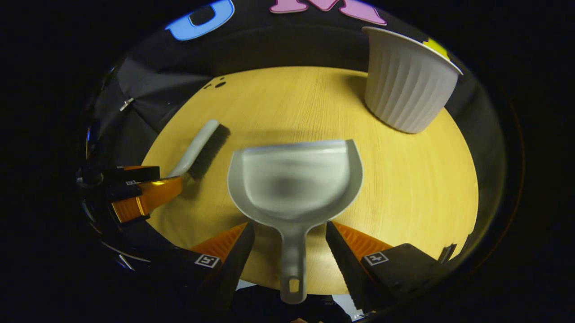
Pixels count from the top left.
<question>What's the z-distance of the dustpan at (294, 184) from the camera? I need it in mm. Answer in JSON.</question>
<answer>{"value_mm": 207}</answer>
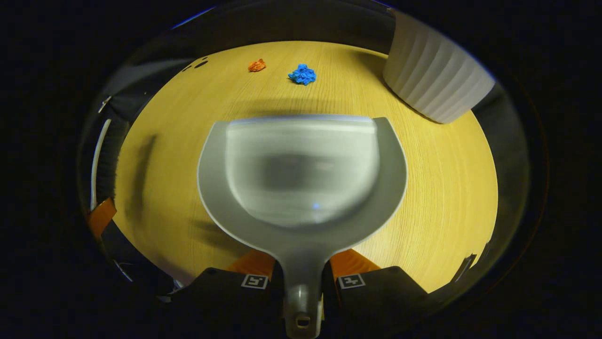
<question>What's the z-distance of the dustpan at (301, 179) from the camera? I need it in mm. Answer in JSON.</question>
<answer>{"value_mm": 153}</answer>
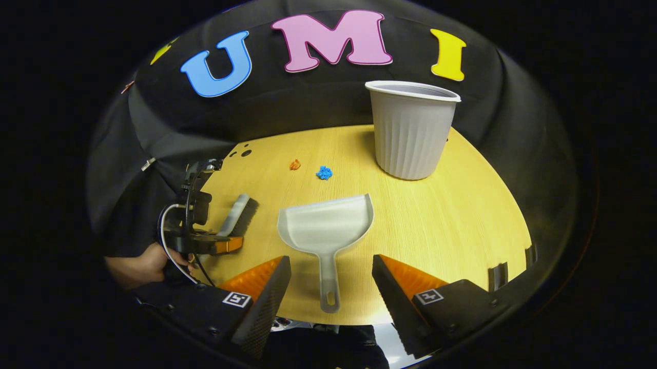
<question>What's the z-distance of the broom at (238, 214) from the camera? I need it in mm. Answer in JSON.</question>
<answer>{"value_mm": 362}</answer>
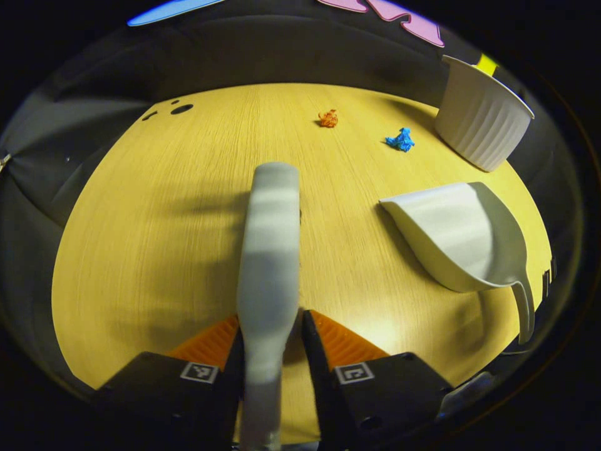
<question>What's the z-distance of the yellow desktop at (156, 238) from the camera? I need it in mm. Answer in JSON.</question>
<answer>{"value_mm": 161}</answer>
